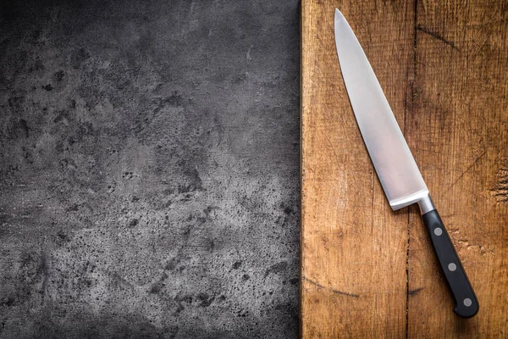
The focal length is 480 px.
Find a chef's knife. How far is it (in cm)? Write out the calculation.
Position in the image: (396, 159)
Opposite edges: (335, 9), (470, 314)
Span in pixels = √((470 − 335)² + (314 − 9)²) = 334 px
Real span ≈ 33.5 cm
Depth = focal length × real span ÷ span in pixels = 480 × 33.5 ÷ 334 = 48.1 cm
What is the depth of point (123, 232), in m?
0.582
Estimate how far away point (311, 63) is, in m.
0.484
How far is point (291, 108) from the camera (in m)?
0.573
